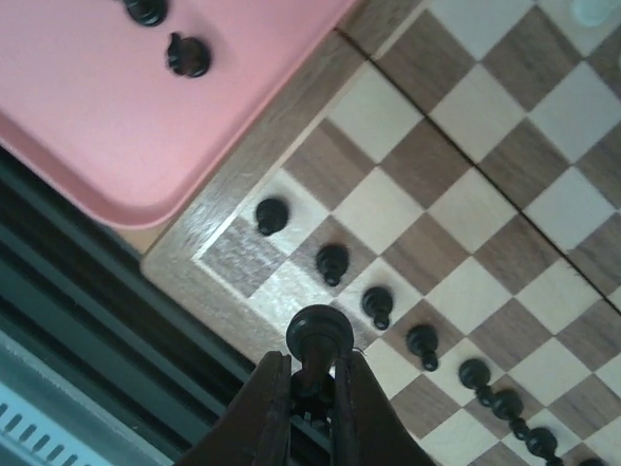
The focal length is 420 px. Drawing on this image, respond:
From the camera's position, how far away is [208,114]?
0.655 ft

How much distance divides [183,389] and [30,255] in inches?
4.62

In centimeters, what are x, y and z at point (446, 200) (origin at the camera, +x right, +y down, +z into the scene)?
(6.1, -1.5, 18.4)

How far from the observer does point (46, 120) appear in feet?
0.669

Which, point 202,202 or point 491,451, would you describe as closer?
point 202,202

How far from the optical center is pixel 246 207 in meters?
0.190

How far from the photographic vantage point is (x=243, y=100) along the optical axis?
0.646 ft

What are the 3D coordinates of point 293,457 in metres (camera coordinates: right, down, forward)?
(-0.011, 0.142, 0.262)

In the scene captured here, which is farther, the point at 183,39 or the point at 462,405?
the point at 462,405

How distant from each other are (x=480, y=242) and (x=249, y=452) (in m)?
0.162

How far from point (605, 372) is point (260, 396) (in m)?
0.213

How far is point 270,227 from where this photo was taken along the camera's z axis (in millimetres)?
170

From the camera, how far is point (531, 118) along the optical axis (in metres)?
0.173

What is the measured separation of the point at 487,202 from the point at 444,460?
146mm

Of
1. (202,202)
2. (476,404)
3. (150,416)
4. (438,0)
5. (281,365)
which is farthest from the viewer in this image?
(150,416)

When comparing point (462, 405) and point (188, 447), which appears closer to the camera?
point (462, 405)

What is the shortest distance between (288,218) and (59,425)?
0.692 ft

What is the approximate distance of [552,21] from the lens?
161 millimetres

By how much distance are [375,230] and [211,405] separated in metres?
0.154

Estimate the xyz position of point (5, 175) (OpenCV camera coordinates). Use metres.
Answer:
(-0.174, -0.033, 0.233)

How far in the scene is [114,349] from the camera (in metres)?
0.246

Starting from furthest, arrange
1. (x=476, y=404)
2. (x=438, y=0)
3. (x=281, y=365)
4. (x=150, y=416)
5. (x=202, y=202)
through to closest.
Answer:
(x=150, y=416) > (x=476, y=404) > (x=202, y=202) > (x=438, y=0) > (x=281, y=365)

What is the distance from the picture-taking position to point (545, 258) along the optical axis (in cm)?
19.0
